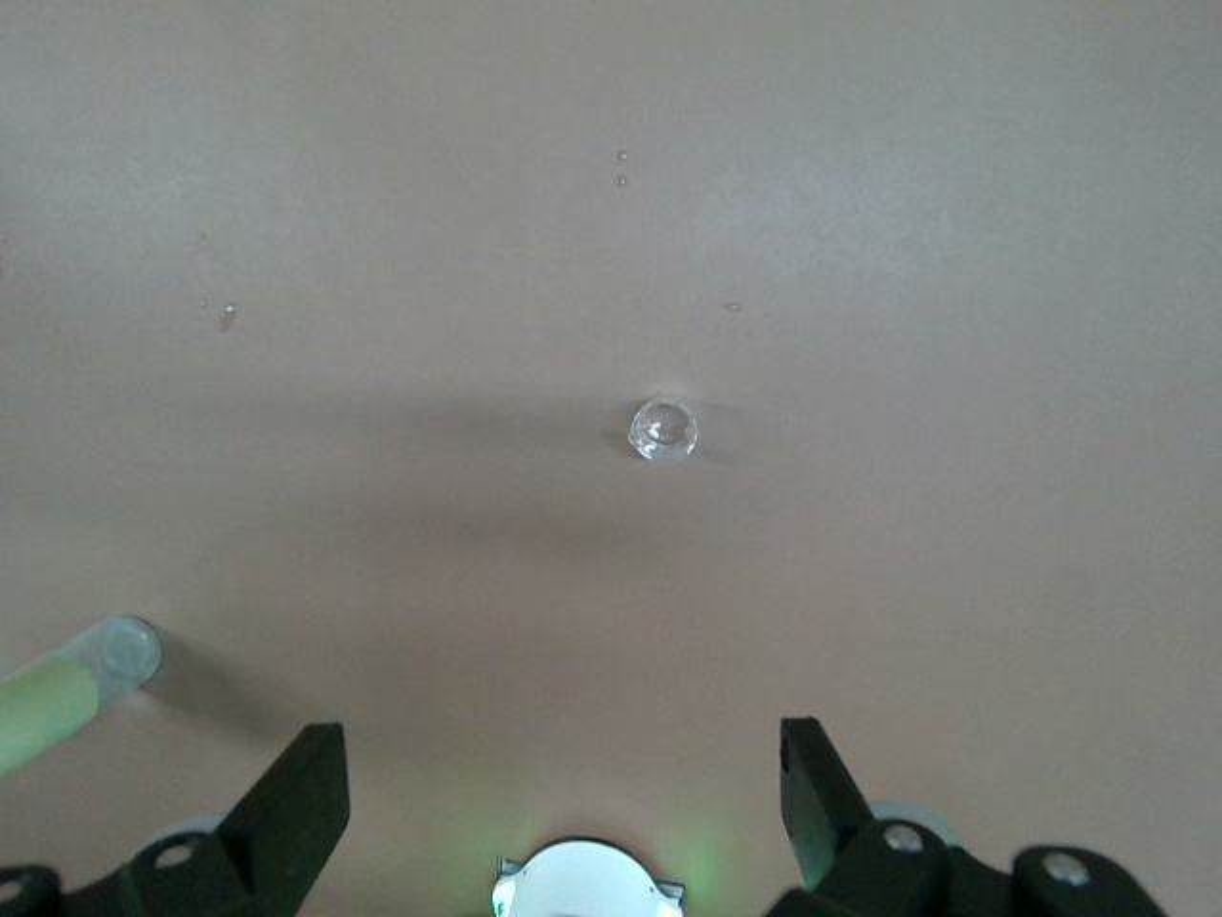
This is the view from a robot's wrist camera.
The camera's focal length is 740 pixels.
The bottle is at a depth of 63.5 centimetres.
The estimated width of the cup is 5.8 centimetres.
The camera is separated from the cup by 63.2 centimetres.
